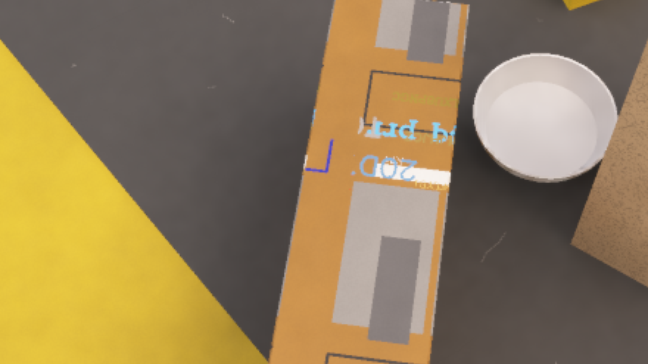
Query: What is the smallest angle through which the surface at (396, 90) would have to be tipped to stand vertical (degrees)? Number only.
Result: 90
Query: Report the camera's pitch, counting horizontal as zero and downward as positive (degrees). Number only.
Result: 64
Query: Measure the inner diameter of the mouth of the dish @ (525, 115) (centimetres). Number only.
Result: 7
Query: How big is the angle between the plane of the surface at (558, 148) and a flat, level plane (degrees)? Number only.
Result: 0
